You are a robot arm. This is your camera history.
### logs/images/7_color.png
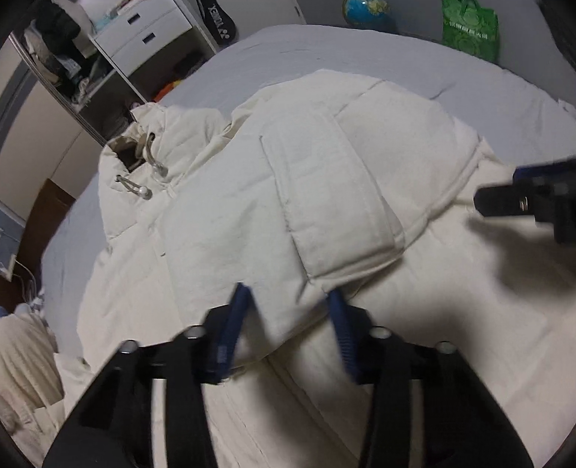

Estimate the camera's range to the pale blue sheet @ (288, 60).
Approx. 16 inches
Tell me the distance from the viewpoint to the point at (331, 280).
Approx. 4 inches
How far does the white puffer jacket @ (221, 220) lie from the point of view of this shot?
Approx. 5 inches
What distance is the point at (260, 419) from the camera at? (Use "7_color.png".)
Approx. 5 inches
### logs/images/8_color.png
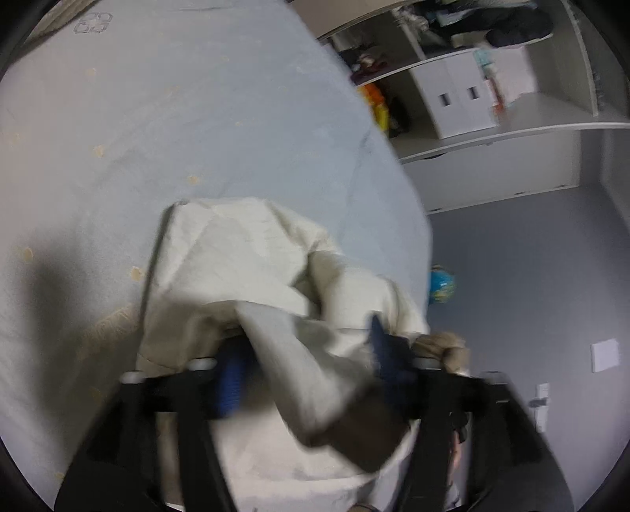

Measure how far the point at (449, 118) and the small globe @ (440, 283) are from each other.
Approx. 43 inches
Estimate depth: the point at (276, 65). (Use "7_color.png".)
Approx. 16 inches
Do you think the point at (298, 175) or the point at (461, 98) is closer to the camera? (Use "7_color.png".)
The point at (298, 175)
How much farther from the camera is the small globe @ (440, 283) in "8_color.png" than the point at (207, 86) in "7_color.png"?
41 inches
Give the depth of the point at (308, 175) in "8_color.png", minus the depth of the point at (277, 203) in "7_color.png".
10 inches
